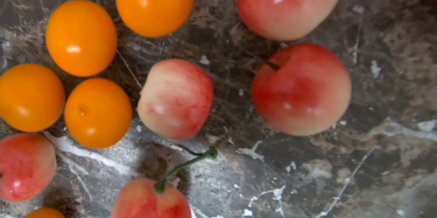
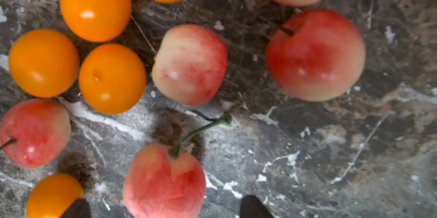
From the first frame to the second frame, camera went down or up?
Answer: down
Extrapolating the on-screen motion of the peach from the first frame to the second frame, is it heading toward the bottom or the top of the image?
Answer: the top
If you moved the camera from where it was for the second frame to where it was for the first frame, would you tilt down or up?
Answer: up
